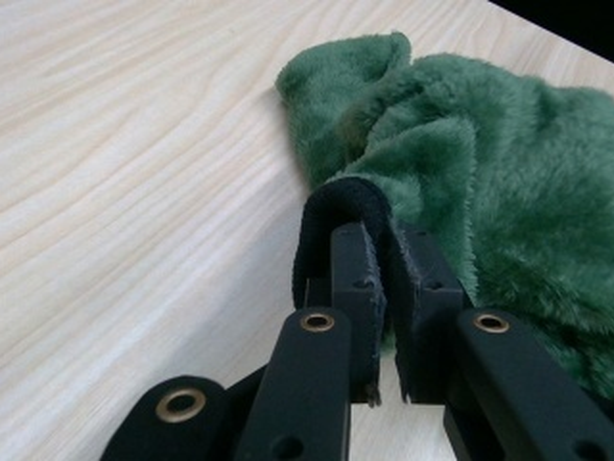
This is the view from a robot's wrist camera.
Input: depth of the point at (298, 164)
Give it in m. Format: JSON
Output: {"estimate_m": 0.208}
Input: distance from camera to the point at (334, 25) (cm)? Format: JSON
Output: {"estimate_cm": 28.6}
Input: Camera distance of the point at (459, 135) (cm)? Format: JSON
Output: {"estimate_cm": 11.8}
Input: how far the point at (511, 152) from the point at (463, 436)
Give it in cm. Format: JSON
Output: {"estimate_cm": 9.7}
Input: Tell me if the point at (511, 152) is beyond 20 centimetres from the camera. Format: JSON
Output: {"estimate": false}
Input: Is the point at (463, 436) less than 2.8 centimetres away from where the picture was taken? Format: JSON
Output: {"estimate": false}
